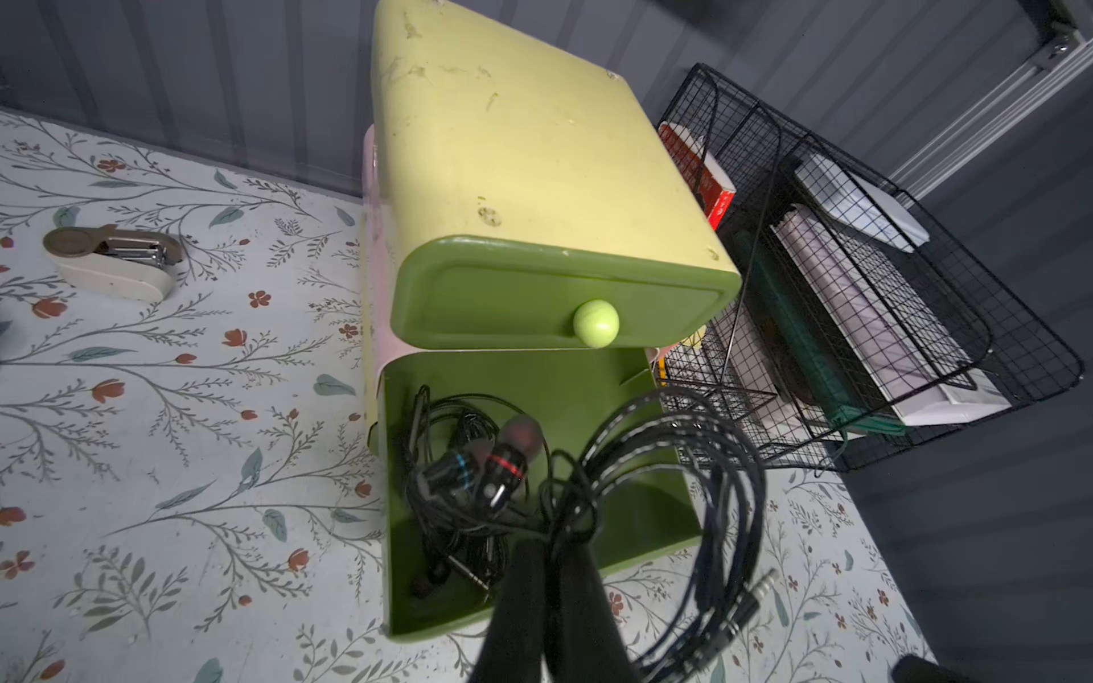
will need to grip the pale green knob seen at x=598, y=316, how wide is it
In metres, please. Tell me briefly.
=> The real-world width of the pale green knob seen at x=598, y=316 is close to 0.023 metres.
Give me the depth of the rack seen at x=871, y=335. In metres, please. Tell me briefly.
=> The estimated depth of the rack seen at x=871, y=335 from the camera is 0.405 metres.
From this vantage point, how far off is the stapler seen at x=111, y=262 (metres)? Tell me briefly.
=> The stapler seen at x=111, y=262 appears at a camera distance of 0.273 metres.
